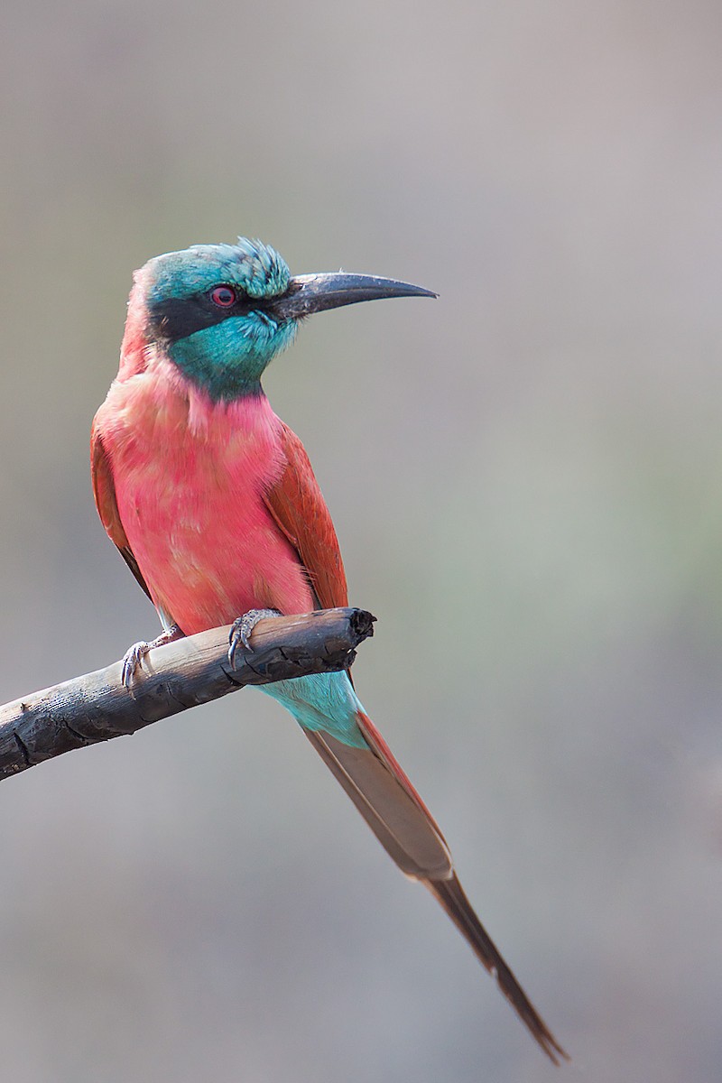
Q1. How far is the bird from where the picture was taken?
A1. 0.468 m

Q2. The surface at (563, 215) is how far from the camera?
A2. 0.662 m

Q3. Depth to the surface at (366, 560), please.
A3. 0.643 m

